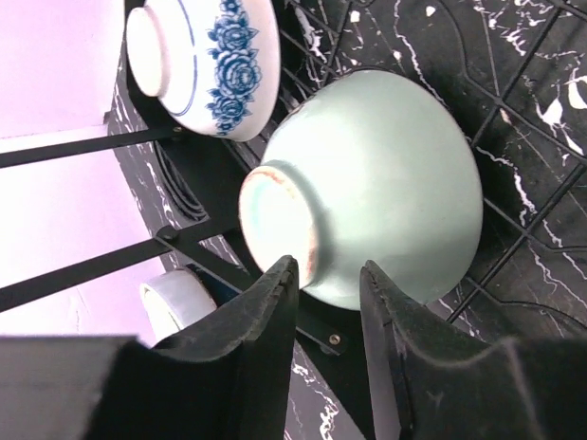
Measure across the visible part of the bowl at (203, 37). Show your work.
Actual span ≈ 9.3 cm
Edge pixels: (129, 63), (279, 63)
Apparent span = 279 - 129 = 150 px
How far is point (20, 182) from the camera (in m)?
0.565
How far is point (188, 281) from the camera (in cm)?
31.8
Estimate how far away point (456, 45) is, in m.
0.184
